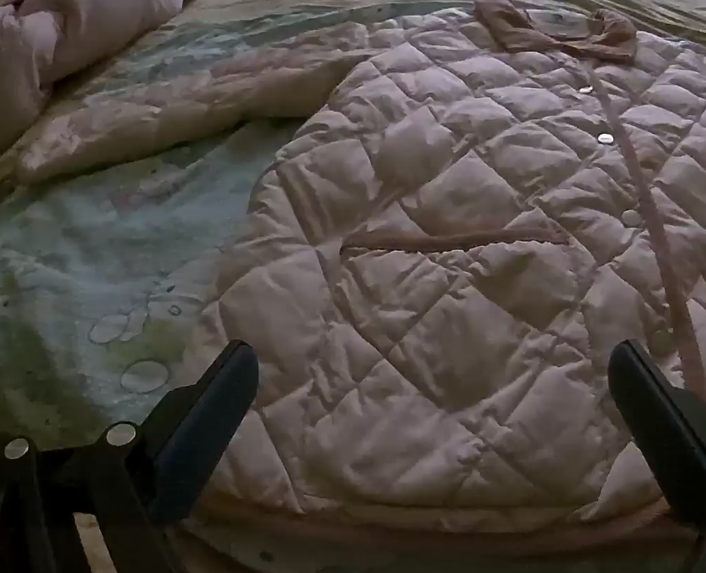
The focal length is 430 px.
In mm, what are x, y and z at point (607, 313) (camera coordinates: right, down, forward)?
(138, 18, 207)

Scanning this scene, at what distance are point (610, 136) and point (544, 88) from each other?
10.6cm

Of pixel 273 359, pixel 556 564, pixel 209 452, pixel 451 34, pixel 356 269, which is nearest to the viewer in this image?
pixel 209 452

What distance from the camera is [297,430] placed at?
0.707ft

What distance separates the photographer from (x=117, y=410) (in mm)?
239

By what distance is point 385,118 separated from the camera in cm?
33.6

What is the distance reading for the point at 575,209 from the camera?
0.25 m

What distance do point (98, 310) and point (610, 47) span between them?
0.62m

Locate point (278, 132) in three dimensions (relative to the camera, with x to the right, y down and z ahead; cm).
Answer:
(-7.7, -14.8, 40.2)

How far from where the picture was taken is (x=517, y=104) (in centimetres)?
34.4

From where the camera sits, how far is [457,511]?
17.8 cm

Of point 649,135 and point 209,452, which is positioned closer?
point 209,452

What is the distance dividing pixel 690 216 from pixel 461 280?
19.3 centimetres

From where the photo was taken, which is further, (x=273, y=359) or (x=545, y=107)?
(x=545, y=107)

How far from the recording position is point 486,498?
0.18m

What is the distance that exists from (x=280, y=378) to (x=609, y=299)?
0.19 metres

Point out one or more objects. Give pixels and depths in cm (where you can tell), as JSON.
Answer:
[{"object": "large pink quilted jacket", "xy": [501, 216], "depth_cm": 26.2}, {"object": "bed", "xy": [68, 271], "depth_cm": 32.4}, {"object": "rolled pink duvet", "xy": [82, 15]}]

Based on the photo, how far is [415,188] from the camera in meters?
0.29
